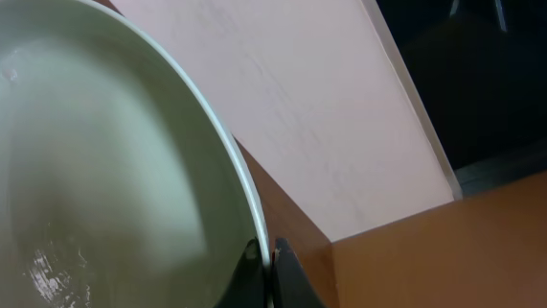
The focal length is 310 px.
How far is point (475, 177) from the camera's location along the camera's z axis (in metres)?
0.890

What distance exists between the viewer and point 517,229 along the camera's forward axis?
737 mm

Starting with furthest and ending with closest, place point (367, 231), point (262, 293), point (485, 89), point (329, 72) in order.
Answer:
point (367, 231), point (485, 89), point (329, 72), point (262, 293)

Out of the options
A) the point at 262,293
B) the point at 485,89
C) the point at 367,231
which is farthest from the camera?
the point at 367,231

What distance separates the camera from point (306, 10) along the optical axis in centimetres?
52.8

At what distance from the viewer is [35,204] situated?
0.463ft

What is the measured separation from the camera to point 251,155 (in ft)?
2.468

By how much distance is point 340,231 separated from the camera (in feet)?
3.104

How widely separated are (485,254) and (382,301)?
25.8cm

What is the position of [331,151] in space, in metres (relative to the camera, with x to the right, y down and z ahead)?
(0.137, -0.007, 0.743)

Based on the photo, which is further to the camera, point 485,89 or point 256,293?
point 485,89

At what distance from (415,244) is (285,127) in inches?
18.78

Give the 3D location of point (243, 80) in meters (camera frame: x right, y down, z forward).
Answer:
(-0.059, -0.146, 0.612)

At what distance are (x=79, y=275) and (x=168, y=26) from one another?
496 mm

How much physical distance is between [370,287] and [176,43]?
0.737 meters

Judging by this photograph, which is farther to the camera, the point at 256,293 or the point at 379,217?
the point at 379,217

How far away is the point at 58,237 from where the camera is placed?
14.0 centimetres

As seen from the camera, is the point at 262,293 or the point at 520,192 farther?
the point at 520,192

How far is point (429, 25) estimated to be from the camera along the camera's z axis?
25.49 inches

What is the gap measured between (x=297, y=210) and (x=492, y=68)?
572mm

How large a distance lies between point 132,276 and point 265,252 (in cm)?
8.3

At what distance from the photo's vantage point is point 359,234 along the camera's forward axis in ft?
3.085

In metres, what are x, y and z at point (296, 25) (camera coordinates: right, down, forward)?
(0.040, -0.226, 0.545)
